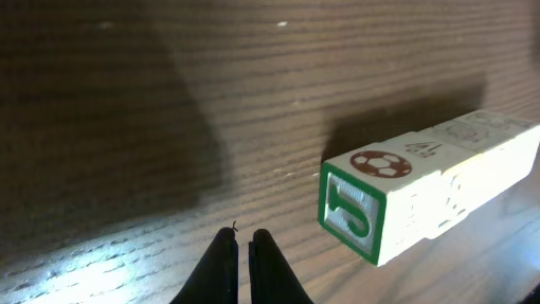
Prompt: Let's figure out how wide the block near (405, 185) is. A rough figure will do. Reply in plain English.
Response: The block near (405, 185) measures 4 cm across.

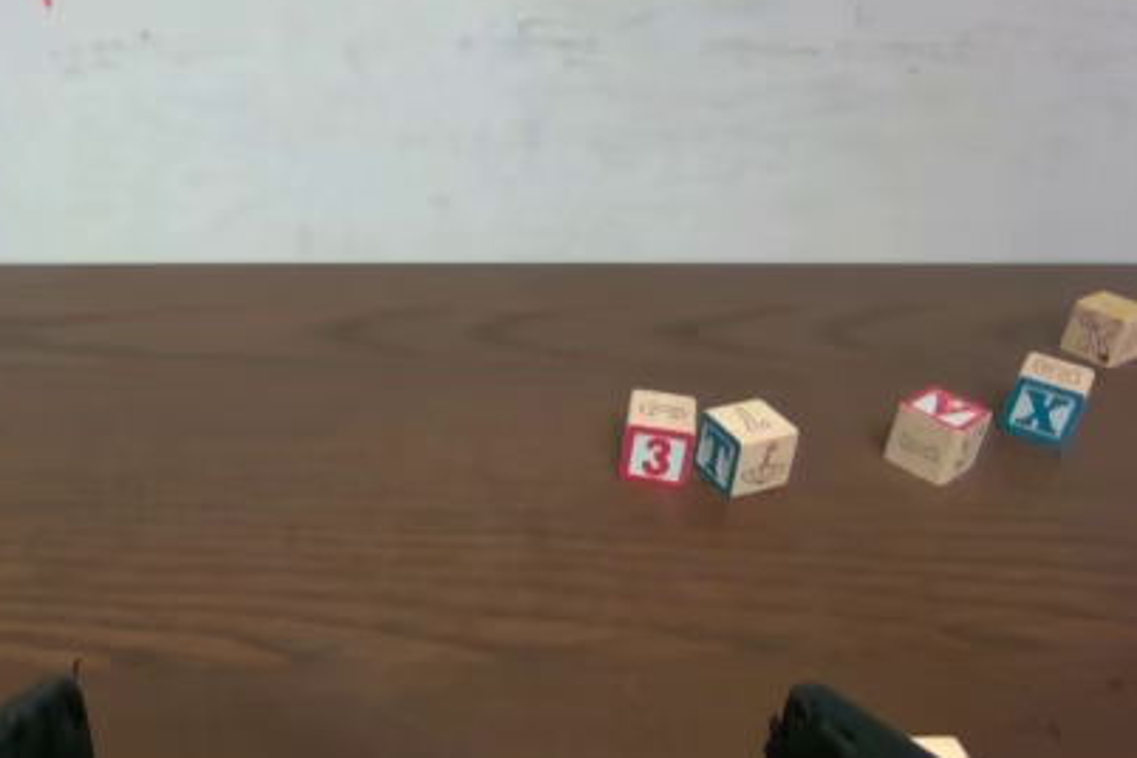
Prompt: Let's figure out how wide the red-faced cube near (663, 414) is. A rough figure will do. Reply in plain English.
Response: The red-faced cube near (663, 414) measures 3 cm across.

